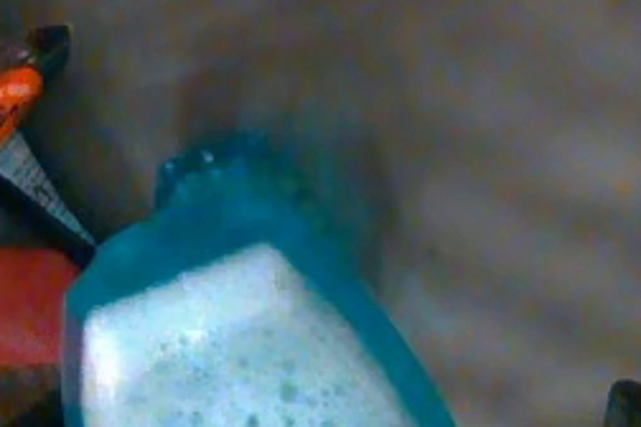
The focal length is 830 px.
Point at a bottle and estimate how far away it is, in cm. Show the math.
Pixel: (255, 407)
Endpoints: (64, 364), (418, 364)
Size in the image = 418 - 64 = 354 px
Real size ~ 3.2 cm
Depth = focal length * real size / size in the image = 830 * 3.2 / 354 = 7.5 cm
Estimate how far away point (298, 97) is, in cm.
20.4
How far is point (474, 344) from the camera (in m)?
0.214
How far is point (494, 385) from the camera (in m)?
0.215
